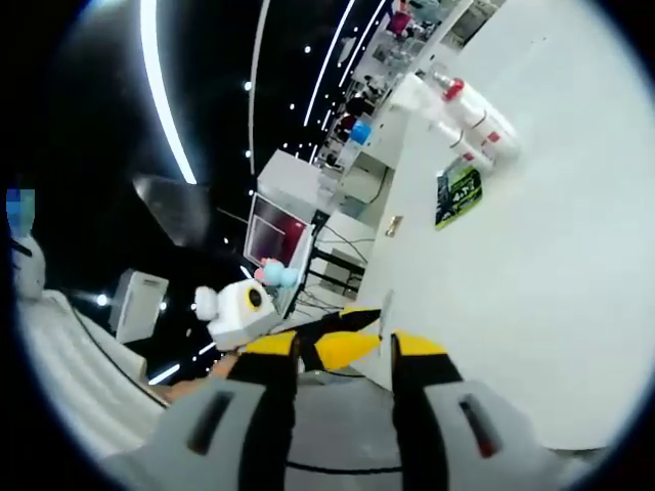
Q: Give me the depth of point (x=253, y=144). I need it in m. No need to be exact.
A: Looks like 3.7 metres.
Q: Depth to point (x=406, y=289), please. I need it in m. No need to be exact.
A: Close to 0.4 metres.
Q: Please determine how far apart point (x=253, y=144) and point (x=192, y=95) are. I need it in m. No need to be exact.
A: Roughly 2.0 metres.
